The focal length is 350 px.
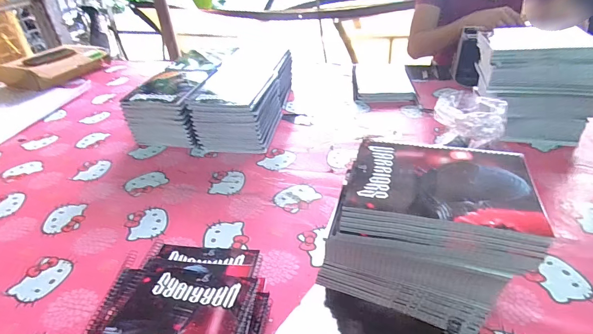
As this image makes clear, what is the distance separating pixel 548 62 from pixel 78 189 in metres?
0.98

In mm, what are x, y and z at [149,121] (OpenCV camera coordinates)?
(-349, -107, 831)

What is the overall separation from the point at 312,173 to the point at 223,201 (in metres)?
0.19

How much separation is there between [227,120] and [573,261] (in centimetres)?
67.0

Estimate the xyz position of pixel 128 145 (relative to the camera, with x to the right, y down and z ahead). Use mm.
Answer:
(-415, -52, 863)

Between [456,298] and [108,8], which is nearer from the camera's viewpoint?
[456,298]

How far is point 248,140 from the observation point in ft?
2.59

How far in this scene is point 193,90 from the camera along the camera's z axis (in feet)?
2.67

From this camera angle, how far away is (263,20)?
69.11 inches

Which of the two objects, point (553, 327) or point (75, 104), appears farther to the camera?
point (75, 104)

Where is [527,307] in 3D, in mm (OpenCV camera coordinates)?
(295, 180, 447)

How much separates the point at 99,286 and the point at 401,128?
2.274ft

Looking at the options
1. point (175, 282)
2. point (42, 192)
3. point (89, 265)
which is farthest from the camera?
point (42, 192)

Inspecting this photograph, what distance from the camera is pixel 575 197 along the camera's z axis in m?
0.62

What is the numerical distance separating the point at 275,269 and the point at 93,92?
1.00 metres

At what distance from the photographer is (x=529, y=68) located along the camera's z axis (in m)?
0.69

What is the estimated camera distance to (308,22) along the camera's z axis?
176.6cm

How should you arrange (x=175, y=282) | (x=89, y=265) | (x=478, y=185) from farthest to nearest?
1. (x=89, y=265)
2. (x=175, y=282)
3. (x=478, y=185)

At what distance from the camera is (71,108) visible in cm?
105.7

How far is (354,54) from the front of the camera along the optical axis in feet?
5.88

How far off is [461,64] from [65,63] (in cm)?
136.8

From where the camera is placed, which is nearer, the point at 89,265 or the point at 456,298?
the point at 456,298

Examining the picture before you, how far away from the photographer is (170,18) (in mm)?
1593
